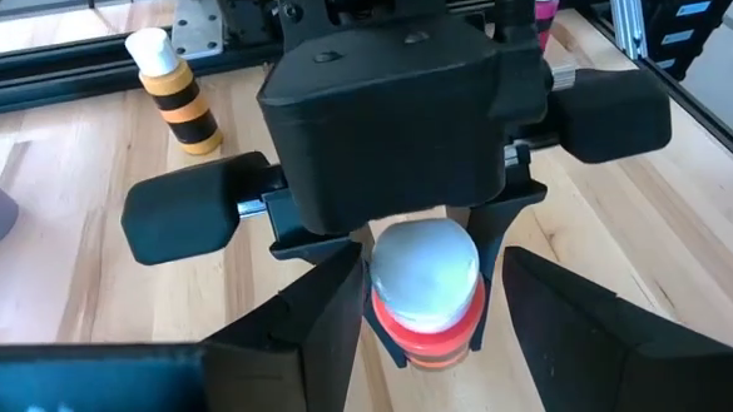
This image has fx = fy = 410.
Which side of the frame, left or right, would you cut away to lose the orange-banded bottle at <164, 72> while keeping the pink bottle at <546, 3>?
left
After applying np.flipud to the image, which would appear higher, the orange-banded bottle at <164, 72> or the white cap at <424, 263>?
the white cap
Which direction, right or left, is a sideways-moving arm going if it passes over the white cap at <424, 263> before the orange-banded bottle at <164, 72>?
left
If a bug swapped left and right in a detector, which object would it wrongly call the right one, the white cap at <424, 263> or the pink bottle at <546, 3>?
the white cap
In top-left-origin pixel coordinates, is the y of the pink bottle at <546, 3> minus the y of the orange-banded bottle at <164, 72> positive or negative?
negative
